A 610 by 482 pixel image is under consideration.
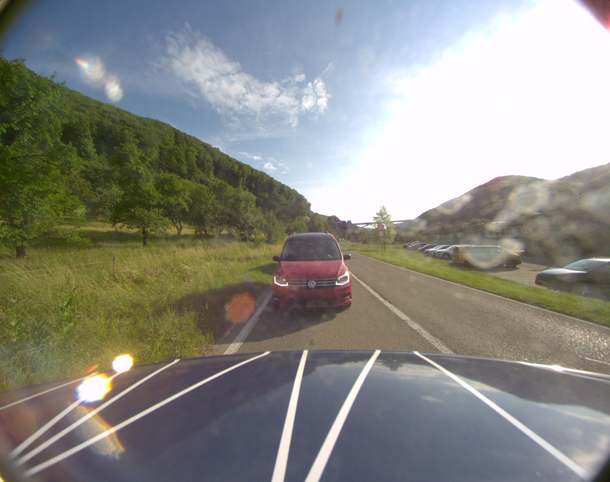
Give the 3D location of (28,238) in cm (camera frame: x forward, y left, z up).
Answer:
(1098, 1424, 27)

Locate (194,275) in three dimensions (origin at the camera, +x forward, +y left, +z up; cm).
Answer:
(973, 509, -144)

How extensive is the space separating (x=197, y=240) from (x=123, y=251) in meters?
8.22

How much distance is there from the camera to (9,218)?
8.61 metres

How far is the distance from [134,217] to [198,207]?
756cm

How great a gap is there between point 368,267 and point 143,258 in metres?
14.5

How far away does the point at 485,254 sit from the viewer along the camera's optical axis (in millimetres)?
18798

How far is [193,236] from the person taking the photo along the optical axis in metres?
26.7

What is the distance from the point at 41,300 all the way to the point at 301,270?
6311 mm

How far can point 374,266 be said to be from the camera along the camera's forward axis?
42.5 ft

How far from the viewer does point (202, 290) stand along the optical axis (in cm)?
708

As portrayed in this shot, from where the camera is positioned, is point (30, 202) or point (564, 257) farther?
point (564, 257)

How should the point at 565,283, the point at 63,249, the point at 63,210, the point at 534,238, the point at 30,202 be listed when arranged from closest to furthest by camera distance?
the point at 30,202 < the point at 565,283 < the point at 63,210 < the point at 63,249 < the point at 534,238

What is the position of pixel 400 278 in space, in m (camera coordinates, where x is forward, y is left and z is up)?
(9.12, -4.03, -1.47)

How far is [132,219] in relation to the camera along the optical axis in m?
17.0

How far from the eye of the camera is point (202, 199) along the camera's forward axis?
23400 mm

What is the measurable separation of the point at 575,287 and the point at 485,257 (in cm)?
967

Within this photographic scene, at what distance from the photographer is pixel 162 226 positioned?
61.3 feet

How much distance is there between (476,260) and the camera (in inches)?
748

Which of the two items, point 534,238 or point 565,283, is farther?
point 534,238

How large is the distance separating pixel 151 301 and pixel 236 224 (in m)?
24.3

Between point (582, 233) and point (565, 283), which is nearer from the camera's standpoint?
point (565, 283)

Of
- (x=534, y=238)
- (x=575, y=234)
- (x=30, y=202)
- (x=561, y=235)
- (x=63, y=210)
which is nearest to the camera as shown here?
(x=30, y=202)
